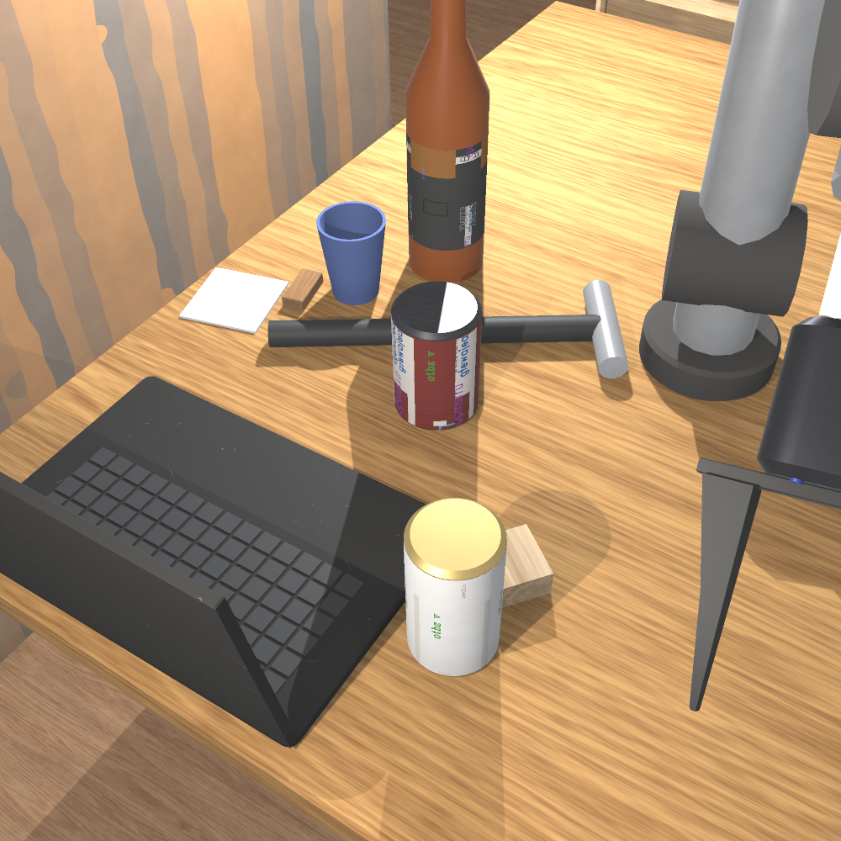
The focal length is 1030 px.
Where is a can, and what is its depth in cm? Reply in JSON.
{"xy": [454, 585], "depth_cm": 63.7}
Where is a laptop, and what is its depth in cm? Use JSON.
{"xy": [223, 531], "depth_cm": 79.6}
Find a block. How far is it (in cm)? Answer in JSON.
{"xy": [302, 289], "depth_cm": 100.3}
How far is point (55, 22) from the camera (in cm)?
114.0
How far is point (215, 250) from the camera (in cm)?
153.8
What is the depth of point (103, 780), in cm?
136.0
